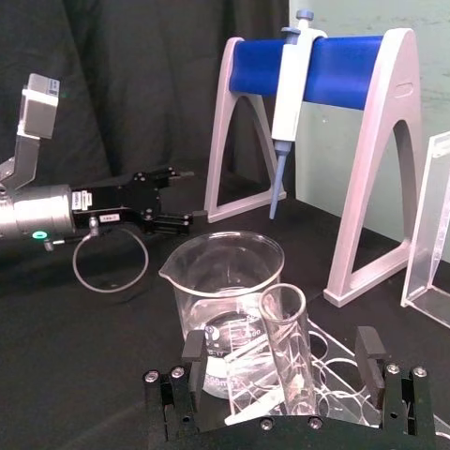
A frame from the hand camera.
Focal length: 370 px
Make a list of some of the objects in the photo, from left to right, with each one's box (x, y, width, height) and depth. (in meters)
- glass beaker: [159, 232, 125, 166]; 0.349 m
- blue pipette stand: [204, 29, 222, 278]; 0.336 m
- blue and white pipette: [270, 9, 57, 210]; 0.396 m

